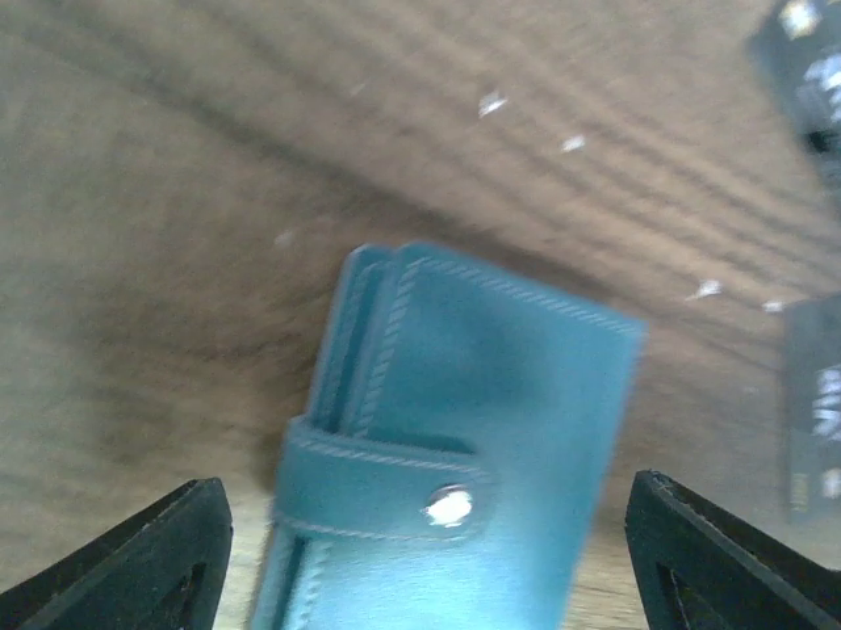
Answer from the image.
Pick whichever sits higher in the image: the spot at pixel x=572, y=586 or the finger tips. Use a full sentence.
The finger tips are higher in the image.
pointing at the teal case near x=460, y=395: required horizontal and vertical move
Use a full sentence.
In the plane perpendicular to the gripper's axis, the tool must move to align with the teal case near x=460, y=395 by 0.7 centimetres right and 0.8 centimetres up.
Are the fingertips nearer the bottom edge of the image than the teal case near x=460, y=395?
Yes.
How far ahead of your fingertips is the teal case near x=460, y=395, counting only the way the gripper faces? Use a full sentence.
To be level with the teal case near x=460, y=395, the gripper must still advance 2.4 centimetres.
